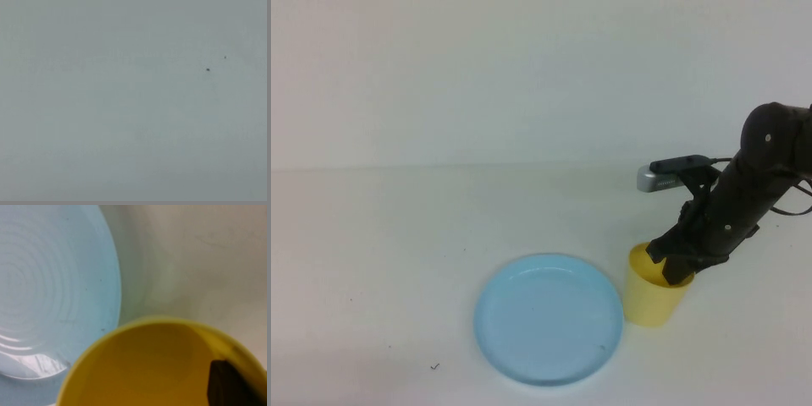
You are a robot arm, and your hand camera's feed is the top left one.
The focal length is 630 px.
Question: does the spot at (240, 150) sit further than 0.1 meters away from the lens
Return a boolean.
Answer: True

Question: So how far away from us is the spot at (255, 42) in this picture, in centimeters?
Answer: 37.6

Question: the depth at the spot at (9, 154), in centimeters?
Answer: 31.5

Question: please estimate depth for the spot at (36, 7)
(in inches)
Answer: 16.4

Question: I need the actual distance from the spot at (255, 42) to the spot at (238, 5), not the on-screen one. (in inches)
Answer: 1.6

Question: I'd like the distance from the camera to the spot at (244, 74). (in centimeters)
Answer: 35.5

